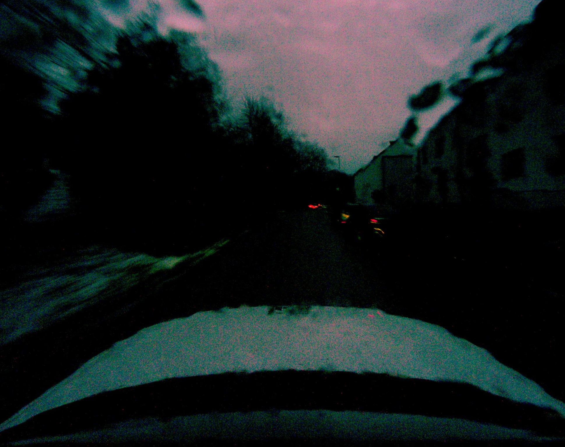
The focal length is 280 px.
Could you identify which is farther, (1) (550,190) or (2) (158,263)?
(1) (550,190)

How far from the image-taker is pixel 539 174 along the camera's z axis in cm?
1276

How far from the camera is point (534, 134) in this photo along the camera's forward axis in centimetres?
1280

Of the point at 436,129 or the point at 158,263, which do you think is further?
the point at 436,129

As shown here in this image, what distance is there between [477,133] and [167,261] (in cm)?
1930

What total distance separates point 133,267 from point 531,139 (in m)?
17.1

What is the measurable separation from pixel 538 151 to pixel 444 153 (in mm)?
8803

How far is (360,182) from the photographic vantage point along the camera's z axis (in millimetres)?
40416

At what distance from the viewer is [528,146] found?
1325cm

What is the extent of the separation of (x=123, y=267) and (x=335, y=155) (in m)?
34.6

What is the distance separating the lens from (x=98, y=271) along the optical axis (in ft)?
17.7

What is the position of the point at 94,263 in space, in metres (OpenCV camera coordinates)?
(-3.80, 0.78, 5.86)

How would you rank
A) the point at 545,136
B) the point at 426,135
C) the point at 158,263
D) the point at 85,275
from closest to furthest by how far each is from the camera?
the point at 85,275
the point at 158,263
the point at 545,136
the point at 426,135

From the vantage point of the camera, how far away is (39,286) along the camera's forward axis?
4773mm

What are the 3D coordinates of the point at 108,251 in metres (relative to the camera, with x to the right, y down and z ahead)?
(-4.14, 0.63, 6.85)

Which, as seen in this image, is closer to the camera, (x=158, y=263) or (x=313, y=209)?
(x=158, y=263)

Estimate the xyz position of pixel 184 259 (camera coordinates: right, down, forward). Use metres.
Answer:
(-2.40, 0.86, 7.12)

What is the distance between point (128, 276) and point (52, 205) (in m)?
9.88

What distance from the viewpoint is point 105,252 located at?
674cm

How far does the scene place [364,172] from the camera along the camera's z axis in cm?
4027

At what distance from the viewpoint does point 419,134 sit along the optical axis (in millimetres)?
25578

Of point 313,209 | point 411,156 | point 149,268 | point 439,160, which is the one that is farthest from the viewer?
point 313,209

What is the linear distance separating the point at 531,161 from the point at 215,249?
15.1m
